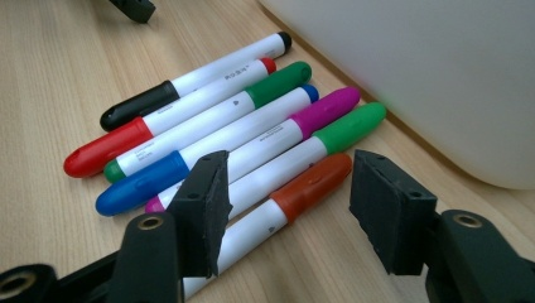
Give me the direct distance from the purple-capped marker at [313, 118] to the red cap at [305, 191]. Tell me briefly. Going straight from the purple-capped marker at [313, 118] to the red cap at [305, 191] covers 4.5 cm.
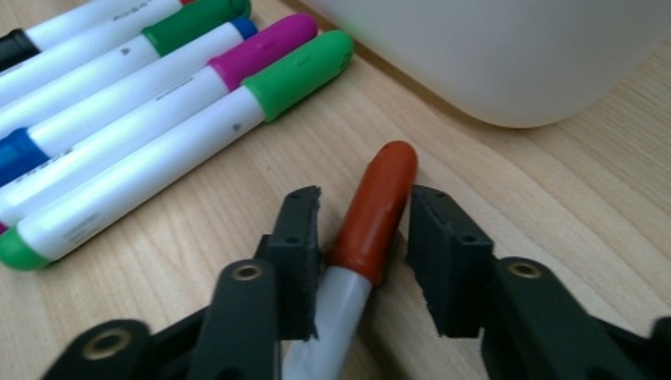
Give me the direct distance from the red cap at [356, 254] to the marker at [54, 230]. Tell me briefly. Going straight from the red cap at [356, 254] to the marker at [54, 230] covers 9.0 cm.
